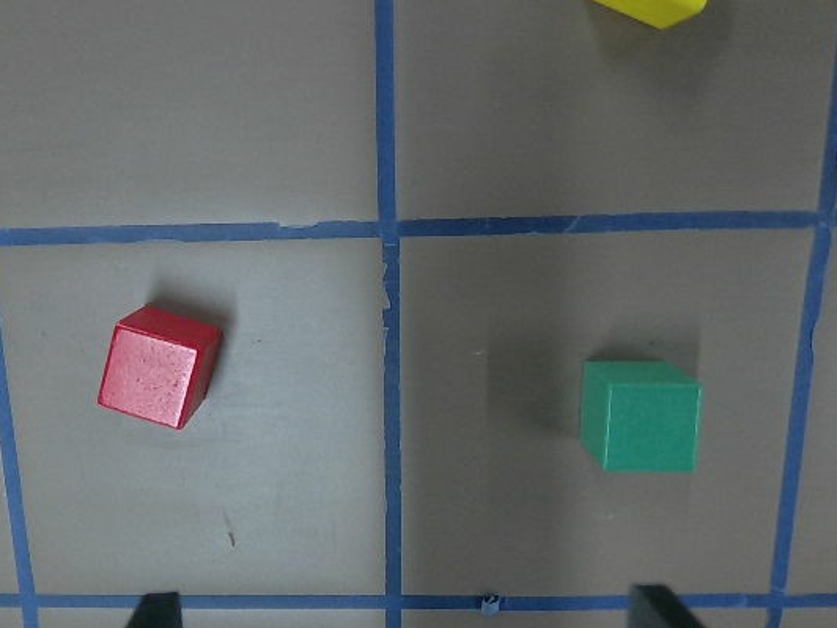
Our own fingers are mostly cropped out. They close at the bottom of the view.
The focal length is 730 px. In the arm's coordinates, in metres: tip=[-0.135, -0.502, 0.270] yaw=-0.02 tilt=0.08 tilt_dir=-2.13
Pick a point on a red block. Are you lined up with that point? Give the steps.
Red block: pixel (161, 356)
Spot straight below the gripper: (385, 354)
Gap right in the picture: about -0.120 m
Gap up in the picture: about 0.011 m
Picture right, in the arm's axes = (cos(yaw), sin(yaw)) = (cos(-0.02), sin(-0.02)) = (1.000, -0.020)
Picture up, in the arm's axes = (-sin(yaw), cos(yaw)) = (0.020, 1.000)
Move = gap right * picture right + gap up * picture up = -0.120 * (1.000, -0.020) + 0.011 * (0.020, 1.000) = (-0.120, 0.013) m
Target = tip + move = (-0.135, -0.502) + (-0.120, 0.013) = (-0.255, -0.489) m
Length of the move = sqrt((-0.120)^2 + 0.013^2) = 0.121 m
Lined up (within 0.02 m)? 0.121 >= 0.02, so no
